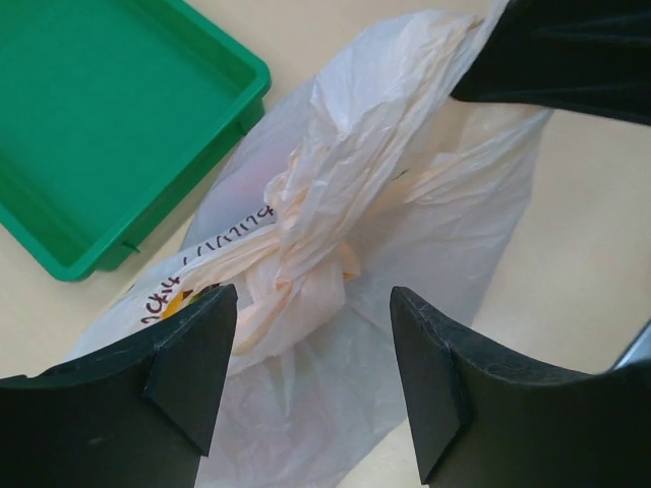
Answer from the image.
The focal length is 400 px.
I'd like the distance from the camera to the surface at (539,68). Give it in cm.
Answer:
12.4 cm.
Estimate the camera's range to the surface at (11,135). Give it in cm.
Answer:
40.5 cm.
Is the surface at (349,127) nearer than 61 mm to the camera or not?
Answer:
No.
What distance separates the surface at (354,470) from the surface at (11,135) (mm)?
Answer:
466 mm.
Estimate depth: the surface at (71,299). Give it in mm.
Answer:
371 mm.
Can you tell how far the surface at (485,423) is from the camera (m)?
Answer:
0.063 m.
